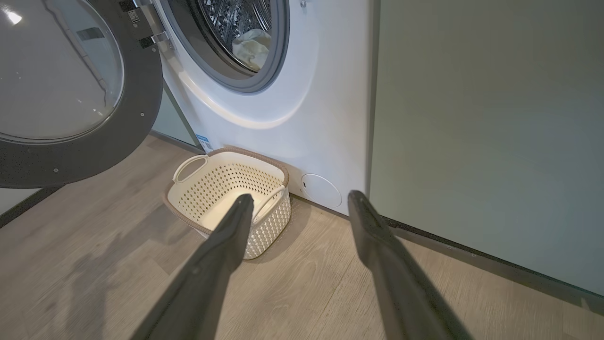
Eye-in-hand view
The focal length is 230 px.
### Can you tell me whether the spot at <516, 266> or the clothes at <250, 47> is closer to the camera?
the spot at <516, 266>

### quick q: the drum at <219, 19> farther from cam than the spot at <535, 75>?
yes

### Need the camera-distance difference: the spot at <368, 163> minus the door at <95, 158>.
-73 millimeters

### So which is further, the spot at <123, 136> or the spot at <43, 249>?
the spot at <43, 249>

